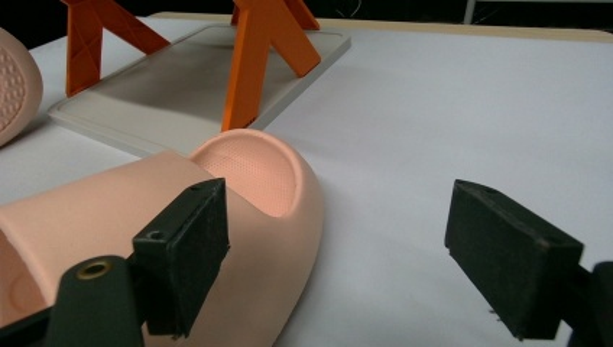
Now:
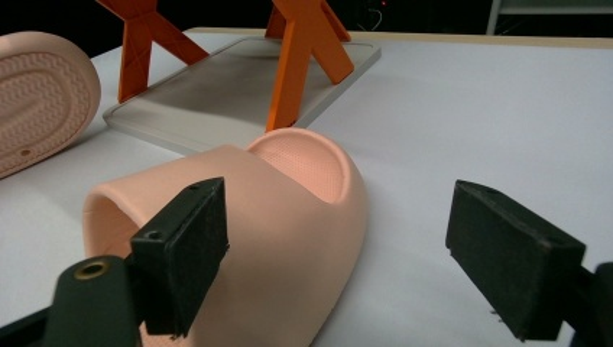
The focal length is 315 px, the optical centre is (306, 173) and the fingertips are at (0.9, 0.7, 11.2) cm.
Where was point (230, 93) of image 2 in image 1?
[189, 86]
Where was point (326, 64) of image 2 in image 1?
[288, 56]
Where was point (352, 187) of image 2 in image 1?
[304, 196]
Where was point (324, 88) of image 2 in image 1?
[288, 82]
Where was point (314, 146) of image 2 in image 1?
[268, 150]
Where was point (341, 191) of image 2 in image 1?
[293, 201]
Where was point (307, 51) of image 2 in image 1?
[265, 42]
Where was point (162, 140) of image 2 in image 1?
[112, 140]
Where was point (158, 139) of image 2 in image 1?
[107, 138]
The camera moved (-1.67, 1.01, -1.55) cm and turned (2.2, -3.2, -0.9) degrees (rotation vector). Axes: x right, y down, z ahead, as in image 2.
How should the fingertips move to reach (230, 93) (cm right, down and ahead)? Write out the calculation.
Same point in image 1: (189, 86)
Lens distortion: small
With the camera's turn undone = (189, 86) rotated by (-2.2, 3.2, 0.9) degrees = (211, 99)
Shift in x = 211 - 230 = -19 px
Pixels from centre = 211 - 306 = -95 px
Depth = (focal length × move right - pixels from centre × move ahead) / shift = (315 × (-1.67) - (-95) × (-1.55)) / (-19) = (-526.05 - 147.25) / (-19) = -673.3 / (-19) = 35.4 cm
Right of the camera = (x - centre x) × depth / focal length = (230 - 306) × 35.4 / 315 = -8.5 cm
Down from the camera = (y - centre y) × depth / focal length = (93 - 173) × 35.4 / 315 = -9.0 cm
From the fingertips = (right, down, depth) - fingertips = (-8.5, -9.0, 35.4) - (0.9, 0.7, 11.2) = (-9.4, -9.7, 24.2) cm
Would closing now pinch that exact spot? no
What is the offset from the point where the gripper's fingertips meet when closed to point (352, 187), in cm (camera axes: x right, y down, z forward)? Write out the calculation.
Same point in image 1: (304, 196)
Lens distortion: small
With the camera's turn undone = (304, 196) rotated by (-2.2, 3.2, 0.9) degrees = (321, 208)
Shift in x = 321 - 352 = -31 px
Pixels from centre = 321 - 306 = 15 px
Depth = (focal length × move right - pixels from centre × move ahead) / shift = (315 × (-1.67) - 15 × (-1.55)) / (-31) = (-526.05 - (-23.25)) / (-31) = -502.8 / (-31) = 16.2 cm
Right of the camera = (x - centre x) × depth / focal length = (352 - 306) × 16.2 / 315 = 2.4 cm
Down from the camera = (y - centre y) × depth / focal length = (187 - 173) × 16.2 / 315 = 0.7 cm
From the fingertips = (right, down, depth) - fingertips = (2.4, 0.7, 16.2) - (0.9, 0.7, 11.2) = (1.5, 0.0, 5.0) cm
Would closing now pinch that exact spot? no
